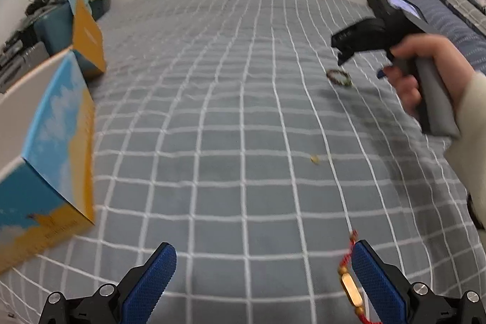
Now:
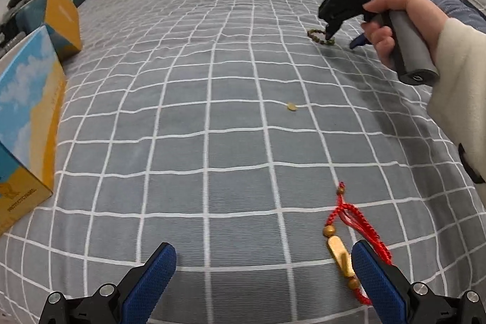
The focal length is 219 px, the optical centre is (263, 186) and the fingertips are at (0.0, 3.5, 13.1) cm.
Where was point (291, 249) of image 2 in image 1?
[314, 284]
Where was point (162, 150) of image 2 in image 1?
[204, 196]
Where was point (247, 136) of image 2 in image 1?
[278, 189]
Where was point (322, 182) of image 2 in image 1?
[339, 230]
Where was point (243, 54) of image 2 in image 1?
[269, 100]
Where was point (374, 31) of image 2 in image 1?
[399, 80]
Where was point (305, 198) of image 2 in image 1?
[325, 243]
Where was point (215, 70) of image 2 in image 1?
[246, 118]
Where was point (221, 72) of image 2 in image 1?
[251, 121]
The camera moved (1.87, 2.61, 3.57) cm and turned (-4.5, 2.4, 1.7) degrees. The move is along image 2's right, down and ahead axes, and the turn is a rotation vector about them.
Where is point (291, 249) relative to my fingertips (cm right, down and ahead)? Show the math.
Match in image 1: (314, 284)
Lens distortion: too large to triangulate
Depth by eye ≈ 13.4 cm
Right of the camera ≈ 1.8 cm
Down from the camera ≈ 4.0 cm
From the fingertips = (right, down, depth) − fingertips = (1.8, 4.0, 13.4) − (0.0, 3.5, 13.1) = (1.8, 0.5, 0.3) cm
Between the fingers? yes
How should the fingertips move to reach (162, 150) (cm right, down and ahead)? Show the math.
Match in image 1: (204, 196)
Lens distortion: too large to triangulate
Depth by eye ≈ 16.9 cm
Right of the camera ≈ -8.5 cm
Down from the camera ≈ -3.0 cm
From the fingertips = (right, down, depth) − fingertips = (-8.5, -3.0, 16.9) − (0.0, 3.5, 13.1) = (-8.5, -6.5, 3.8) cm
Between the fingers? no
